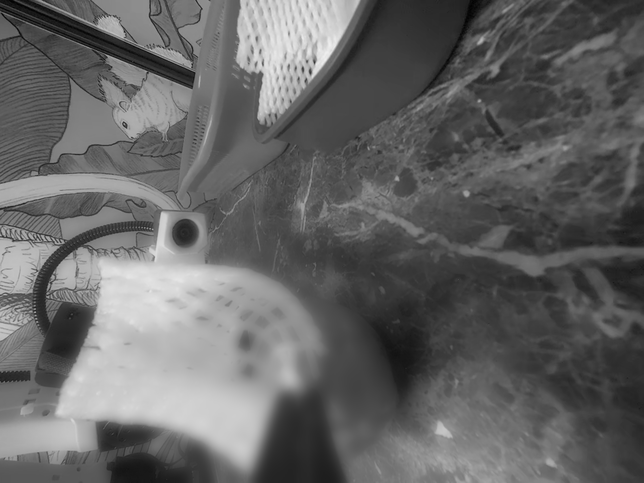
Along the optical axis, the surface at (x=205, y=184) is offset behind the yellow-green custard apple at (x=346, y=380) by 32 cm.
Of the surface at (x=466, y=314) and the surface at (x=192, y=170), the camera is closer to the surface at (x=466, y=314).
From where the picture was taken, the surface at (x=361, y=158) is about 21 cm away.
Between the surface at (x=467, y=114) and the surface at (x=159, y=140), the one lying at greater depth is the surface at (x=159, y=140).
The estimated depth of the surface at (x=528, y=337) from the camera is 11 cm.
